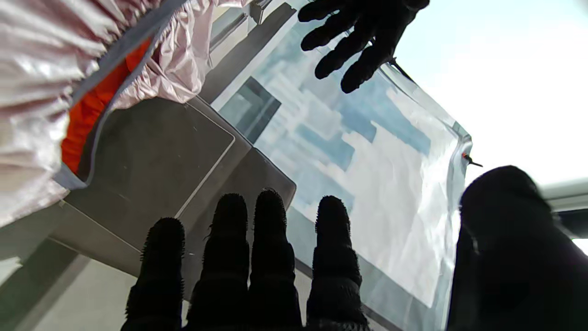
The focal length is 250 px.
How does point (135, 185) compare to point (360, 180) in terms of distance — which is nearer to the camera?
point (135, 185)

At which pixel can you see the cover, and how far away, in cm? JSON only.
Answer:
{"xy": [42, 69], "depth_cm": 11.0}

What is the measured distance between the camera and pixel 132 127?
0.54 meters

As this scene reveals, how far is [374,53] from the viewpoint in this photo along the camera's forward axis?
9.06 inches

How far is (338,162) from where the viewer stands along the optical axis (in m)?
0.76

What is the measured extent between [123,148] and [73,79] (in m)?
0.45

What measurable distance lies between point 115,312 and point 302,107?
2.130 feet

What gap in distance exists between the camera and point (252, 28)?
31.12 inches

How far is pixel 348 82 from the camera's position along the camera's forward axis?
0.769ft

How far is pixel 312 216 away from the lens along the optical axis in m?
0.67

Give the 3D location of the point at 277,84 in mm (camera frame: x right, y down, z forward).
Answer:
(-23, -242, 756)

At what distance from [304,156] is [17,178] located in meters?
0.62

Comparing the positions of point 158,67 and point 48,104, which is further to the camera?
point 158,67

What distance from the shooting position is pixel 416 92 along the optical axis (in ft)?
3.30

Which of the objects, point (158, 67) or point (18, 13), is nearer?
point (18, 13)

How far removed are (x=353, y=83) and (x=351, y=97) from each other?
2.195 feet

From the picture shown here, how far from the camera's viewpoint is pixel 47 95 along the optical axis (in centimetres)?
12.0

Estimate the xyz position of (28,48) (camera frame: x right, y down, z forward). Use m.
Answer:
(-0.107, -0.048, 0.102)
